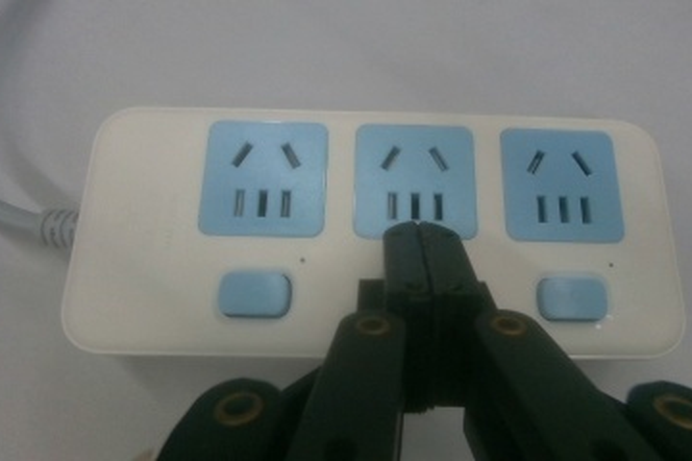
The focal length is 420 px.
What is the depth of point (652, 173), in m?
0.12
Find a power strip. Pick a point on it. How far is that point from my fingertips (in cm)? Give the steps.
Where the fingertips would meet: at (413, 254), depth ≈ 11.2 cm
Power strip: at (247, 200), depth ≈ 11.5 cm
Ahead = object depth - fingertip depth = 11.5 - 11.2 = 0.3 cm
Right of the fingertips ≈ -4.5 cm
Down from the fingertips ≈ -1.5 cm
Total distance = sqrt(ahead^2 + right^2 + down^2) = sqrt(0.3^2 + (-4.5)^2 + (-1.5)^2) = 4.8 cm
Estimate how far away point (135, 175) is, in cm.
11.6
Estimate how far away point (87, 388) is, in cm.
12.9
